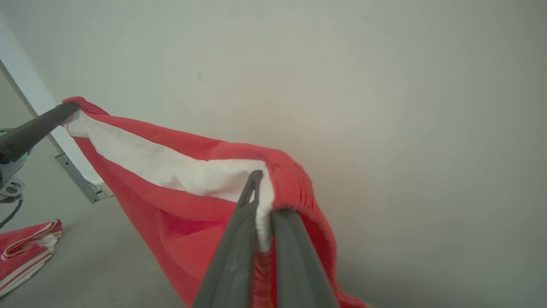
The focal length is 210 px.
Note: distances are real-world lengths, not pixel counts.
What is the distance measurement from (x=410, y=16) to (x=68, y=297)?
0.580 metres

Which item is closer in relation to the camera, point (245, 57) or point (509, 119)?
point (509, 119)

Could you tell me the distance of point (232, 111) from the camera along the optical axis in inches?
14.56

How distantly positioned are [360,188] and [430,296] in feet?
0.687

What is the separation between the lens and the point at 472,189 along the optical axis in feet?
0.727

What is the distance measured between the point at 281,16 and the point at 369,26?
0.346ft

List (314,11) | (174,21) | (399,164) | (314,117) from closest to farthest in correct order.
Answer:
(314,11) → (399,164) → (314,117) → (174,21)

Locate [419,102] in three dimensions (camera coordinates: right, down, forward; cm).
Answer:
(15.1, -7.0, 21.3)

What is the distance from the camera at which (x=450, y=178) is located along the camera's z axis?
22.9 cm

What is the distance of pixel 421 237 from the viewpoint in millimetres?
281

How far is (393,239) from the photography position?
1.008 feet

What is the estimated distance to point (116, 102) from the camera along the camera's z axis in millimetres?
601

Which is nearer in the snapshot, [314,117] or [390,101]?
[390,101]

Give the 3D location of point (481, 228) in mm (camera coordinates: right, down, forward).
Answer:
(240, 67, 233)

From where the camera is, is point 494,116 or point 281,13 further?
point 281,13

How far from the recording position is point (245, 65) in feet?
1.020

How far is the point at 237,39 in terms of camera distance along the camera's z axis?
299mm

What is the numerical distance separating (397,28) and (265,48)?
0.521 ft

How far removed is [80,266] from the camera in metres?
0.367

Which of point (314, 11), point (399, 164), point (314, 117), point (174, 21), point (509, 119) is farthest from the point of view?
point (174, 21)

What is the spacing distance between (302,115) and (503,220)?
26.1 centimetres

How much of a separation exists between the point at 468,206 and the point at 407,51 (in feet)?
0.603

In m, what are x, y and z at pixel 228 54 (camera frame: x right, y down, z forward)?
(-0.069, -0.178, 0.319)
